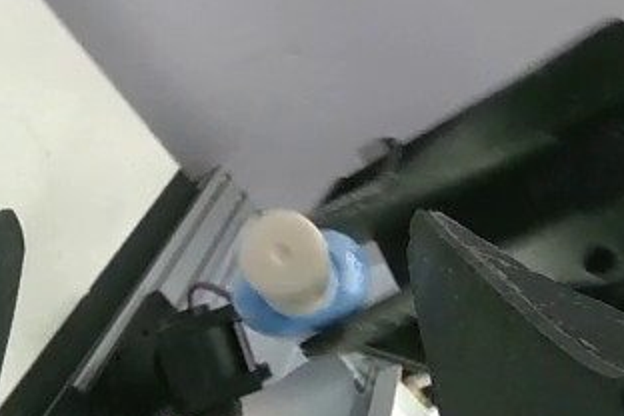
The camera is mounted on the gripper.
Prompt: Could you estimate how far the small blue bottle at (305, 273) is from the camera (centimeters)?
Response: 18.2 centimeters.

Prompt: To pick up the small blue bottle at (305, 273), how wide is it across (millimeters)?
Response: I'd put it at 31 millimeters.

